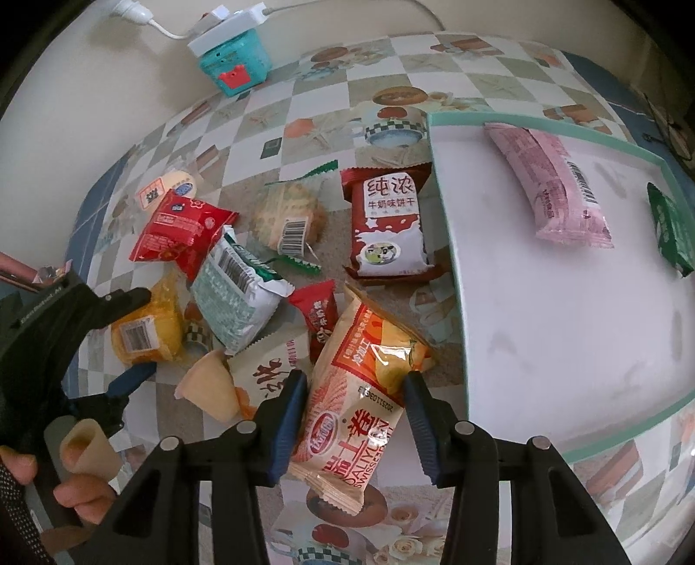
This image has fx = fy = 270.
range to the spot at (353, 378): 105 mm.
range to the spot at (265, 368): 144 mm.
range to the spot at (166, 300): 164 mm.
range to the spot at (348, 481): 92 mm.
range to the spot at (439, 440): 70 mm.
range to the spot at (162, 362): 191 mm.
